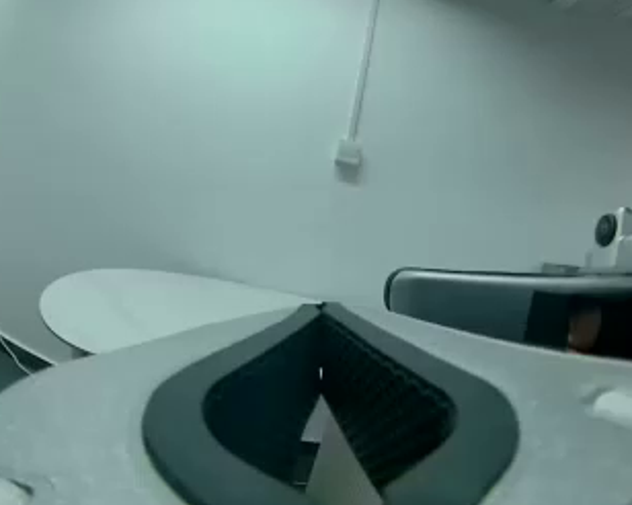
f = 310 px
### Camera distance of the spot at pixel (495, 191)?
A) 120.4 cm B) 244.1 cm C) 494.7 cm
A

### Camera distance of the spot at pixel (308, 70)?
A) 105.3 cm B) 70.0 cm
A

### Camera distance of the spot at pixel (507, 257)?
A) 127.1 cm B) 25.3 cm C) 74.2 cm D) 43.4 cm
A

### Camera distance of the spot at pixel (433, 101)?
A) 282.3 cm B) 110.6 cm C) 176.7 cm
B

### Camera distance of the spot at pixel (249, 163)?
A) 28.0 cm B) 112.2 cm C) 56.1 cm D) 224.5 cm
B

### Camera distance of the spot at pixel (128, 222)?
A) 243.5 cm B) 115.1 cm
B

